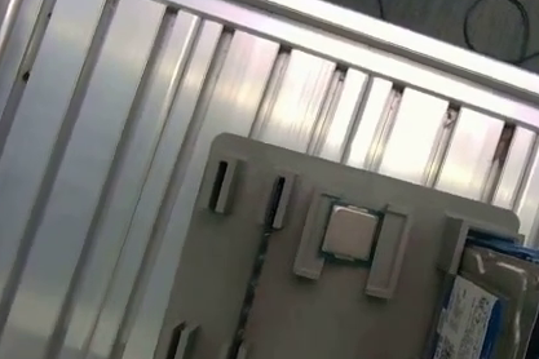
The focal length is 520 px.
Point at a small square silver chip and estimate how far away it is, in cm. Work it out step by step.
Location: (350, 233)
Opposite edges: (343, 258), (356, 208)
Size in pixels = √((356 - 343)² + (258 - 208)²) = 52 px
Actual size ≈ 3.3 cm
Distance from the camera = focal length × actual size / size in pixels = 520 × 3.3 / 52 = 33.0 cm
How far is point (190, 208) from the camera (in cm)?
33.9
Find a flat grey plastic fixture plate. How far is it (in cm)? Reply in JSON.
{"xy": [310, 332], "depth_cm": 33.0}
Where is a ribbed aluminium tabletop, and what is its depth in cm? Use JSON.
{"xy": [91, 133], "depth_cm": 33.9}
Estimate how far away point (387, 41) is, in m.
0.34
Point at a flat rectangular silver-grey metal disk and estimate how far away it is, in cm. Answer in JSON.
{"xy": [471, 327], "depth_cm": 25.0}
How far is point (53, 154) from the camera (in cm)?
33.9
